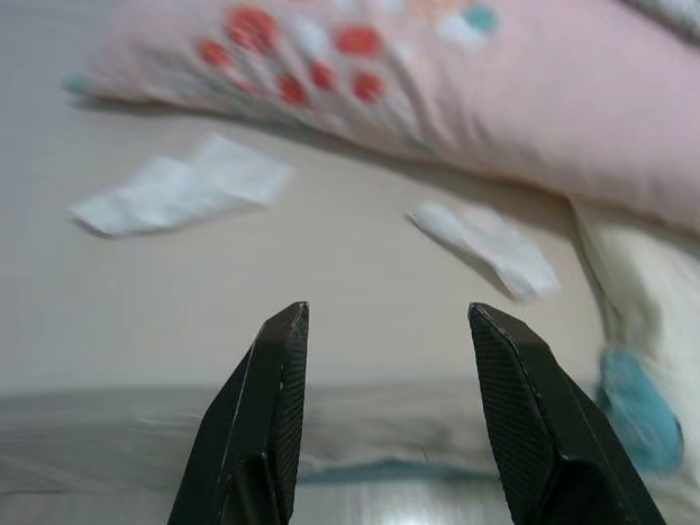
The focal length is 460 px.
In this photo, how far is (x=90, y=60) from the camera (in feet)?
1.429

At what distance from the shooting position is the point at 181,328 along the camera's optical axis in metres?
0.333

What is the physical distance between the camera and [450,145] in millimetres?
351

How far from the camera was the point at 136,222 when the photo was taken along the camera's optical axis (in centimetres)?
37.0

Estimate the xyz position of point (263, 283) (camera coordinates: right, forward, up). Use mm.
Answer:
(-67, 355, -17)

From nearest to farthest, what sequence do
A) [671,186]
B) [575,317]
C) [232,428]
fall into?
[232,428] < [671,186] < [575,317]

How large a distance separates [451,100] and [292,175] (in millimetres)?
154

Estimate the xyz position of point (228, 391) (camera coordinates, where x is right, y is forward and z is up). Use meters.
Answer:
(-0.021, 0.079, -0.022)

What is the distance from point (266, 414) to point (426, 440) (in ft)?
0.913

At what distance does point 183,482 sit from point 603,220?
1.279ft

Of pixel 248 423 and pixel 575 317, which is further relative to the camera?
pixel 575 317

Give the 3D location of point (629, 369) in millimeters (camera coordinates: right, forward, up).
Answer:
(203, 331, -77)

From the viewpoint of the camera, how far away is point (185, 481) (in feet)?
0.215

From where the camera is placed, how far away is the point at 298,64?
36.2 centimetres

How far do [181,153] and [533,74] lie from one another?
0.310 meters

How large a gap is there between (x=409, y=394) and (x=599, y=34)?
0.292 m

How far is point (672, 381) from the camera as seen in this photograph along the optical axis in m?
0.302

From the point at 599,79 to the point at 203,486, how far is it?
0.358 meters

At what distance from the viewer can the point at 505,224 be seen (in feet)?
1.288

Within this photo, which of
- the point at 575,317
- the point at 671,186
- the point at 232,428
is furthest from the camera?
the point at 575,317

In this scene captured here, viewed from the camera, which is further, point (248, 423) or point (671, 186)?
point (671, 186)

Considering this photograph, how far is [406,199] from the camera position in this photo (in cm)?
40.5
